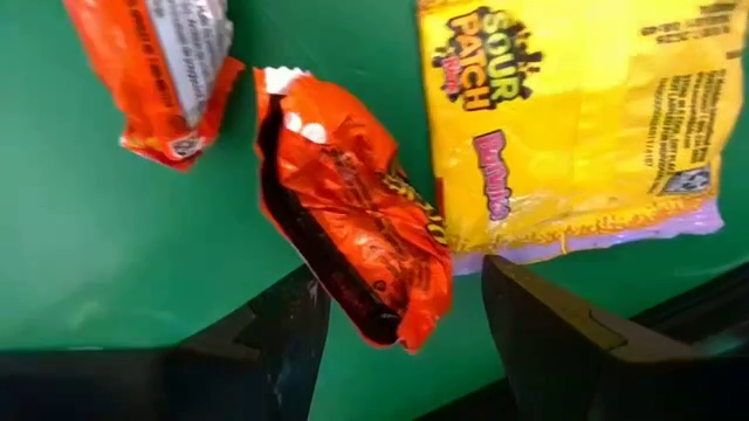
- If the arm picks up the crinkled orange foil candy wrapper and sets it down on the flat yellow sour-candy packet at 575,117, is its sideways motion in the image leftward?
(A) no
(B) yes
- (A)
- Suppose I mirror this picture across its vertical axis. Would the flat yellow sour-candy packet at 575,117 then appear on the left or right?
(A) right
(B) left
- (B)
